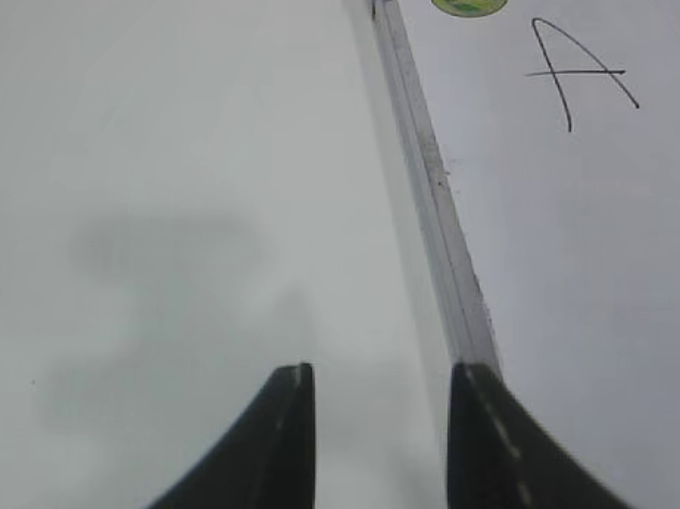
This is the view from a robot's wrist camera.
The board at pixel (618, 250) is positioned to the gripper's right.
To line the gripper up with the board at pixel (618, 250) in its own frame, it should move 13.7 centimetres right and 8.4 centimetres down.
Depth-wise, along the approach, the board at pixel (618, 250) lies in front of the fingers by 27.9 centimetres.
